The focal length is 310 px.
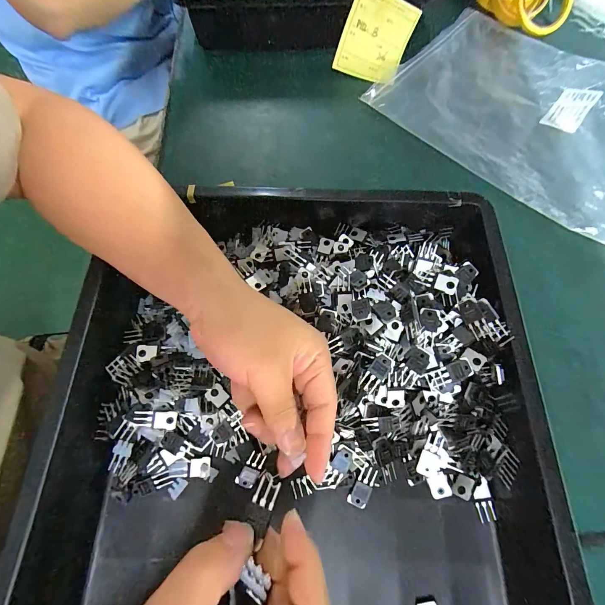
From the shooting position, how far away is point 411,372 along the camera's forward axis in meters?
0.26

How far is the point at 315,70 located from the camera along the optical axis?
1.599 feet

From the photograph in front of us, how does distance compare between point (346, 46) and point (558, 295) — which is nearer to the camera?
point (558, 295)

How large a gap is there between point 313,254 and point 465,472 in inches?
9.57

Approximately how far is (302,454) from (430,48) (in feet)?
2.03

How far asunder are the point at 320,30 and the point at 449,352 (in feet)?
1.70

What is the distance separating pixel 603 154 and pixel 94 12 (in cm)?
66.7

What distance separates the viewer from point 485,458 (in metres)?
0.26

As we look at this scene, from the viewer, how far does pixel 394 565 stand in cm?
25.4

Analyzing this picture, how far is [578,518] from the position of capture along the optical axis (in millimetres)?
264

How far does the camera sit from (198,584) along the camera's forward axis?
0.14m

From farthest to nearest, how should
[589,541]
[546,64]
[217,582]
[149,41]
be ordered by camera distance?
1. [149,41]
2. [546,64]
3. [589,541]
4. [217,582]

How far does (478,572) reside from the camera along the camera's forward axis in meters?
0.25

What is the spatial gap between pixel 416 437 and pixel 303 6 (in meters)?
0.58

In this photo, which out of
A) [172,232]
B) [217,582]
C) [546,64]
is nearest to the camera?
[217,582]

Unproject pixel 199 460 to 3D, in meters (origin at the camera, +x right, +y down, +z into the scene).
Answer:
(-0.090, 0.139, 0.276)

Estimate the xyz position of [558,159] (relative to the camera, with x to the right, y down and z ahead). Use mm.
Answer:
(350, -194, 412)

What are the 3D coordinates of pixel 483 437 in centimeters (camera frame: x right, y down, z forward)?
(15.5, 11.6, 26.2)

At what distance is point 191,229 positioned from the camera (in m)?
0.23

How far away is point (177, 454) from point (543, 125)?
0.62 m

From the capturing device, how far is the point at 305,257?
319 mm

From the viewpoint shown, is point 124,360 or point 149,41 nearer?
point 124,360

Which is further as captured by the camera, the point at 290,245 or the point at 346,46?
the point at 346,46
